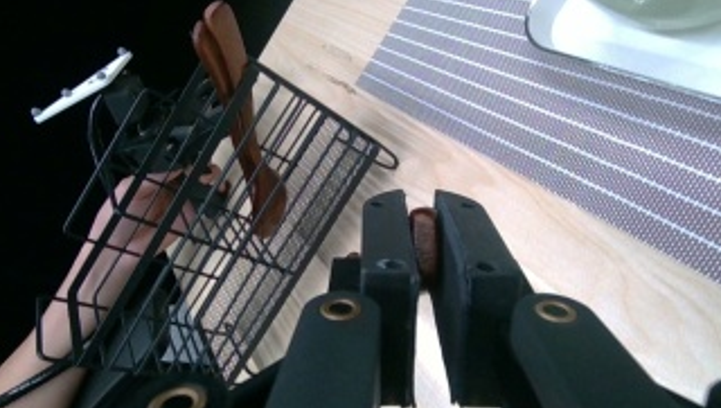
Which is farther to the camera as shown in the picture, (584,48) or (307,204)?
(307,204)

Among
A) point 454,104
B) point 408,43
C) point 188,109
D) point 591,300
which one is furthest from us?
point 188,109

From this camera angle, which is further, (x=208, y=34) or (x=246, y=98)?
(x=246, y=98)

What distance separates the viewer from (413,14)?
392 mm

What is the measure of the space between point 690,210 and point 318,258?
242 millimetres

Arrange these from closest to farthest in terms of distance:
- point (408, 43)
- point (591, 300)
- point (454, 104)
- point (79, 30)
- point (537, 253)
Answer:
1. point (591, 300)
2. point (537, 253)
3. point (454, 104)
4. point (408, 43)
5. point (79, 30)

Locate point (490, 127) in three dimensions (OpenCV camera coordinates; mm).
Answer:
(80, -47, 300)

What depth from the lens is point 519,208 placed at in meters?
0.268

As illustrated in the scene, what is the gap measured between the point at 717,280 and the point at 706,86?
8.8 centimetres

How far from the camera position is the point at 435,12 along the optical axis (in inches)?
14.67

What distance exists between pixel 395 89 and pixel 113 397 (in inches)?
14.72

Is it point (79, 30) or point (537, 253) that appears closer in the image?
point (537, 253)

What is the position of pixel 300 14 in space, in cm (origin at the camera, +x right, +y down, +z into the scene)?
(-6.5, -20.8, 53.3)

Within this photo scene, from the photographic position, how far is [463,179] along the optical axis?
302 millimetres

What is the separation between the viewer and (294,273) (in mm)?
332

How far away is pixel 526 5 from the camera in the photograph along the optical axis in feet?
1.021

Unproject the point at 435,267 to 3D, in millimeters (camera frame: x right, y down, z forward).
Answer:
(15, 13, 98)

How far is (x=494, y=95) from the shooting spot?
30.5cm

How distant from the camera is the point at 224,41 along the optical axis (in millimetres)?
239

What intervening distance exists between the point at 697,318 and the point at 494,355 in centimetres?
16.6

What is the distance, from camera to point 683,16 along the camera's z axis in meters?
0.201

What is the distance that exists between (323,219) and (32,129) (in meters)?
0.935

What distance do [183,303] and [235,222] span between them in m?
0.097
